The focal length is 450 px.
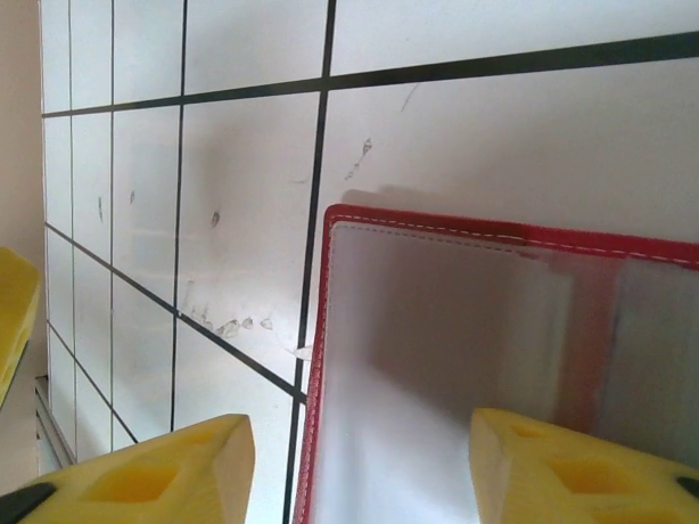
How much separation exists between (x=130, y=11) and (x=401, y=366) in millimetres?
249

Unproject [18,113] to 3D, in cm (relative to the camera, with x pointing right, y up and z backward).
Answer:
(-32.8, 14.7, -44.5)

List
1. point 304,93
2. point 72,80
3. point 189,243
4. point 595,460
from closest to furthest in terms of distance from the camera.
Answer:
1. point 595,460
2. point 304,93
3. point 189,243
4. point 72,80

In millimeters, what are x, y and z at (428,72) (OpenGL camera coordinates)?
(19, 45, -108)

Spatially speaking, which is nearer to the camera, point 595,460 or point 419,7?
point 595,460

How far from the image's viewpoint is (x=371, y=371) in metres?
0.115

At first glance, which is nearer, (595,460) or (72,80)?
(595,460)

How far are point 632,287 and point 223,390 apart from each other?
0.530 ft

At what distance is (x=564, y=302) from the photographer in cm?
8.3

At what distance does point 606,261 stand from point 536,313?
0.051ft

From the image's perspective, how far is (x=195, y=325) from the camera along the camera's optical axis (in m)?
0.207

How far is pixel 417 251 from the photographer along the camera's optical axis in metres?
0.104

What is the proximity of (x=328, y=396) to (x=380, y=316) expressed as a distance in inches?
1.26

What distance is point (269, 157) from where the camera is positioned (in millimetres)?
157

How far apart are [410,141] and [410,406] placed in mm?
65

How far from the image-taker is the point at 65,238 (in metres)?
0.381

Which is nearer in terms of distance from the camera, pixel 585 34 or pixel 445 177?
pixel 585 34

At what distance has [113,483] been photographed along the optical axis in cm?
6.8

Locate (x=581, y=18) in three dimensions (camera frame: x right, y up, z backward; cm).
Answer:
(4.3, 4.5, -8.3)

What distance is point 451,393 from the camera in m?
0.099

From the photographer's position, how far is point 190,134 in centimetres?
19.9

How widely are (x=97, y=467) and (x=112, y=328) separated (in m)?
0.261

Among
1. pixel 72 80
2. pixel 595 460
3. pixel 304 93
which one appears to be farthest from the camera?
pixel 72 80
